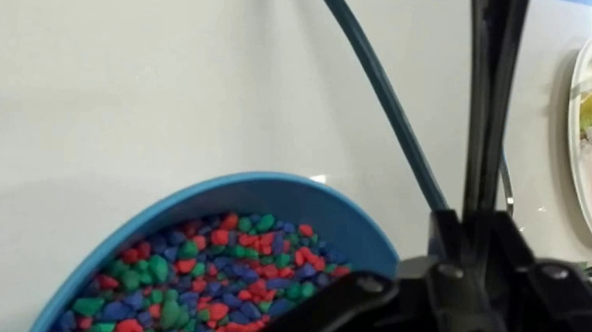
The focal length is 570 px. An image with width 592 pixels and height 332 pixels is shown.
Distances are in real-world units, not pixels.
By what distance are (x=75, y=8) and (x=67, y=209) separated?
0.075 meters

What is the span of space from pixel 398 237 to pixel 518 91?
0.211m

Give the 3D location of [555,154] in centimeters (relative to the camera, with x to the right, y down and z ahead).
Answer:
(24.5, -1.2, 51.3)

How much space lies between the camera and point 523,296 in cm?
12.5

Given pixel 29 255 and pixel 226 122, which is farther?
pixel 226 122

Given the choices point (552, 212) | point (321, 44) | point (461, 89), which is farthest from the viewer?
point (552, 212)

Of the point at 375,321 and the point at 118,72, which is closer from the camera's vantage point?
the point at 375,321

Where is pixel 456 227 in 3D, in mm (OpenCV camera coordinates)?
(45, 17, 154)

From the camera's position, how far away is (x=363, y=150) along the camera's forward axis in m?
0.329

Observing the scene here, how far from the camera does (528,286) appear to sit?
0.121 meters

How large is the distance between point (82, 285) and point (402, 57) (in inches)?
10.19

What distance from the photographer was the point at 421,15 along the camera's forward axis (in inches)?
15.10

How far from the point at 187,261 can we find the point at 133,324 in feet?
0.089

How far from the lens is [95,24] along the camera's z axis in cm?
23.3

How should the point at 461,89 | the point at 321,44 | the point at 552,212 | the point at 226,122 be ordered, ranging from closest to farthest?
the point at 226,122 → the point at 321,44 → the point at 461,89 → the point at 552,212

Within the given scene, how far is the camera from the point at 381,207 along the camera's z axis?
335 millimetres

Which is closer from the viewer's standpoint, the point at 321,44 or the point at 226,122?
the point at 226,122

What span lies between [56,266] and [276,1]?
0.163 m

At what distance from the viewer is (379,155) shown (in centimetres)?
33.8

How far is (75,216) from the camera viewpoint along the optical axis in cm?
22.0

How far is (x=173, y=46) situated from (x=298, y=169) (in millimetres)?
85

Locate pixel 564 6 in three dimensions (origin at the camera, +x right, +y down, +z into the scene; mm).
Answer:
(268, -160, 549)

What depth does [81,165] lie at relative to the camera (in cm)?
22.3
